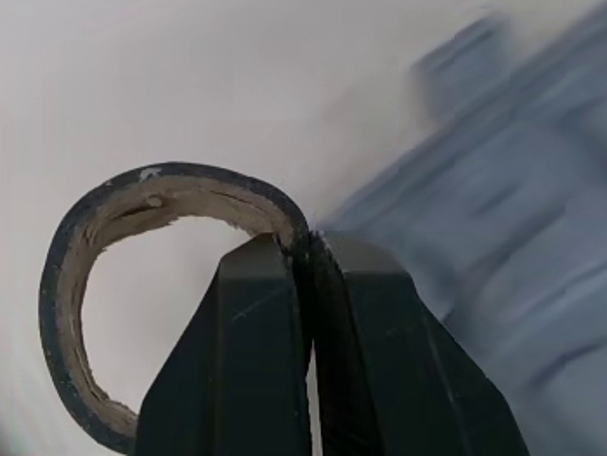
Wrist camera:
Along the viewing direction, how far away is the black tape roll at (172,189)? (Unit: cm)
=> 10.1 cm
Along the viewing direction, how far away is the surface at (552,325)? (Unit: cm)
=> 20.4 cm
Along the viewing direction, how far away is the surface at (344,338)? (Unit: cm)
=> 7.5 cm
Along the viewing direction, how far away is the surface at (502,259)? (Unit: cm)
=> 21.3 cm
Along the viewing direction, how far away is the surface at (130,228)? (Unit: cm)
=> 9.9 cm
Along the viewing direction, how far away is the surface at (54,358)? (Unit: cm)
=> 8.8 cm
